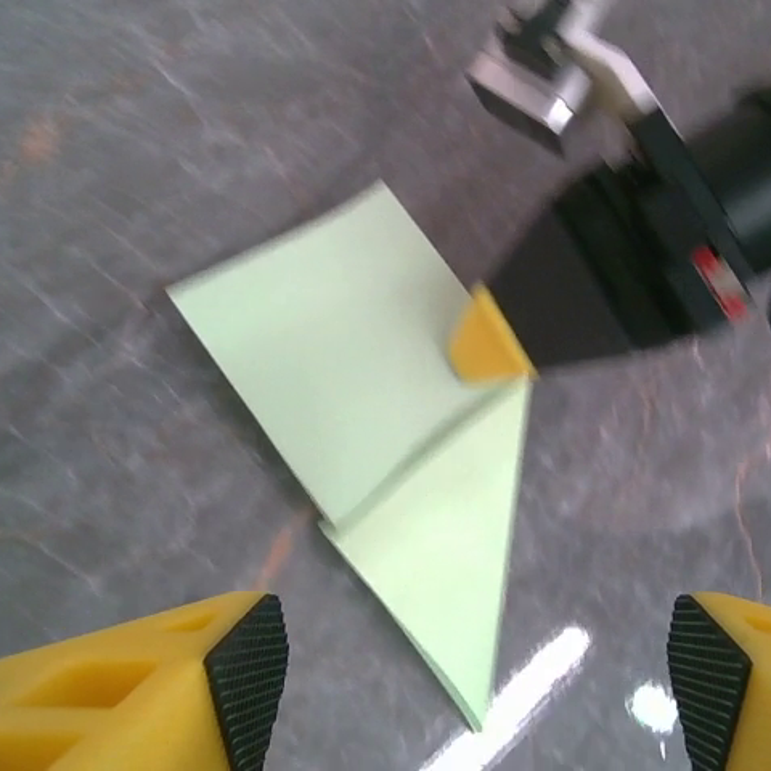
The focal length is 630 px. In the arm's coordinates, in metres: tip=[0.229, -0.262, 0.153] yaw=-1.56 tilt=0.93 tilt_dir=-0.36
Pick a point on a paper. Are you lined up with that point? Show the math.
Paper: at (350, 362)
Going straight down, the gripper lands at: (301, 637)
Gap right in the picture ≈ 0.009 m
Gap up in the picture ≈ 0.102 m
Picture right, in the arm's axes = (cos(yaw), sin(yaw)) = (cos(-1.56), sin(-1.56)) = (0.011, -1.000)
Picture up, in the arm's axes = (-sin(yaw), cos(yaw)) = (1.000, 0.011)
Move = gap right · picture right + gap up · picture up = 0.009 · (0.011, -1.000) + 0.102 · (1.000, 0.011) = (0.102, -0.008) m
Goal = tip + move = (0.229, -0.262) + (0.102, -0.008) = (0.331, -0.270) m
Distance to move = √(0.102² + (-0.008)²) = 0.102 m
Lined up (within 0.02 m)? 0.102 ≥ 0.02, so no
